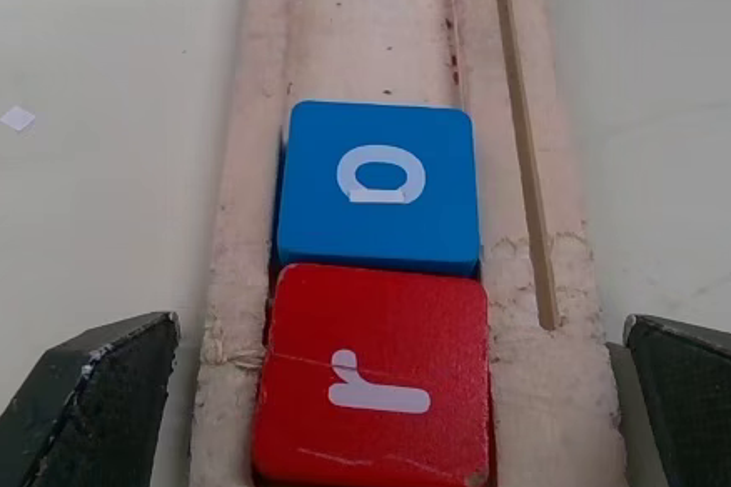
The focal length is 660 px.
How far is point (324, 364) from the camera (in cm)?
8.8
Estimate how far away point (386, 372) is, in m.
0.088
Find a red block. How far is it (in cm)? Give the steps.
Location: (373, 402)
Endpoints: (262, 370), (488, 391)
Size in pixels = sqrt((488 - 262)^2 + (391 - 370)^2) = 227 px
Real size: about 3.0 cm
Distance = focal length * real size / size in pixels = 660 * 3.0 / 227 = 8.7 cm
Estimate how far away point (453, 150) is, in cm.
10.4
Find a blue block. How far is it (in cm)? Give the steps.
Location: (378, 175)
Endpoints: (282, 181), (477, 192)
Size in pixels = sqrt((477 - 282)^2 + (192 - 181)^2) = 195 px
Real size: about 3.0 cm
Distance = focal length * real size / size in pixels = 660 * 3.0 / 195 = 10.2 cm
